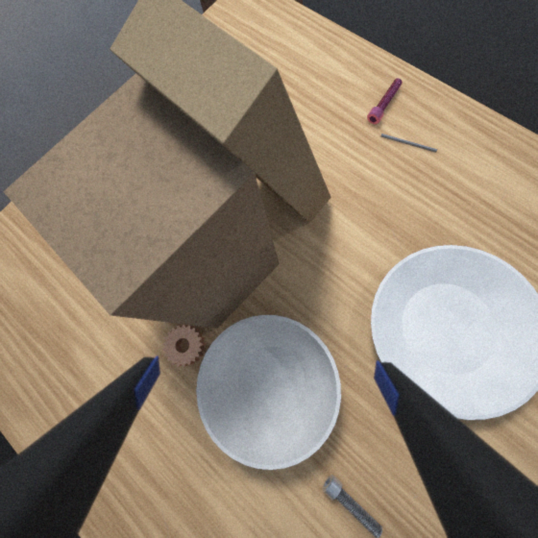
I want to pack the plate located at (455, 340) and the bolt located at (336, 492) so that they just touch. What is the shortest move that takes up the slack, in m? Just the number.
0.09
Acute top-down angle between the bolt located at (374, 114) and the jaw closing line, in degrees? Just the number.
57
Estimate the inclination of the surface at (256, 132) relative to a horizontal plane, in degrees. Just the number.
90
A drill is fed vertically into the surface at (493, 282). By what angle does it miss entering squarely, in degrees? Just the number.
35
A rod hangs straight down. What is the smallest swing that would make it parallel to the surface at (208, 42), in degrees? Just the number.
73
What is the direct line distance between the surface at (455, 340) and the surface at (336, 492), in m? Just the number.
0.17
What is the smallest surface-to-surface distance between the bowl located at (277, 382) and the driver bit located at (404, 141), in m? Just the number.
0.23
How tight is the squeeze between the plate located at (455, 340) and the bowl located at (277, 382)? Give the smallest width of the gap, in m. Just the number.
0.04
